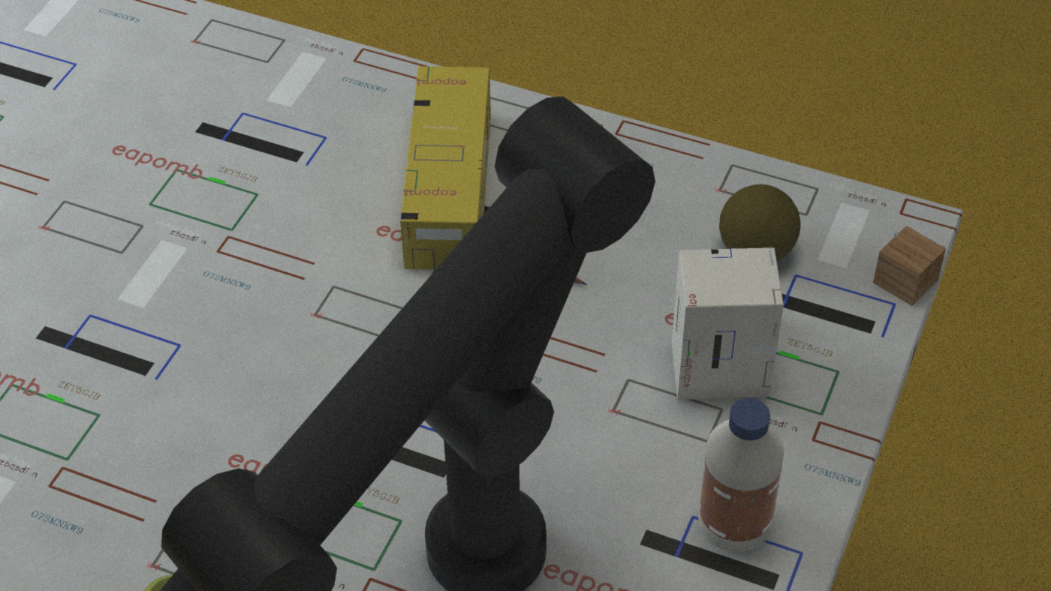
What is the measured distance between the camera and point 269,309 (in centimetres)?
160.4

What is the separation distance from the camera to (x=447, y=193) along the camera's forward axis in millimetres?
1608

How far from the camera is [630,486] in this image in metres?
1.48

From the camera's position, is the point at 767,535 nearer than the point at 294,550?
No

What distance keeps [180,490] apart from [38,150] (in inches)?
17.42

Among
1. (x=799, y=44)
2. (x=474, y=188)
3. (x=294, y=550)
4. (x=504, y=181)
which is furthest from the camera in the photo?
(x=799, y=44)

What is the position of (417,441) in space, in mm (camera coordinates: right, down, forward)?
(-91, 122, 1507)

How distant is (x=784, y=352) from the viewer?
156.7 centimetres

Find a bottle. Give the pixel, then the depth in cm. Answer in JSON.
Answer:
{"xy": [741, 478], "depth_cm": 135.9}

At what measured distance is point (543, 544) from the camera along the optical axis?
1.40 m

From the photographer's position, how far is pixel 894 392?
1537 millimetres

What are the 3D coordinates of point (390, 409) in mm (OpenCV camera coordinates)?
(-81, 69, 1088)

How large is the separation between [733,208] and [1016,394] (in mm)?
1053

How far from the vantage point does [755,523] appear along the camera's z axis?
1.41 metres

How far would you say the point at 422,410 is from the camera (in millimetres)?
1105

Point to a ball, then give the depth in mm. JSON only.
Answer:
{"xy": [760, 220], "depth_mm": 1582}

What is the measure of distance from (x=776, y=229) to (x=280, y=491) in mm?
661

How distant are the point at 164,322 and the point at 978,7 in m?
1.88

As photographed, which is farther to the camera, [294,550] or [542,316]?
[542,316]
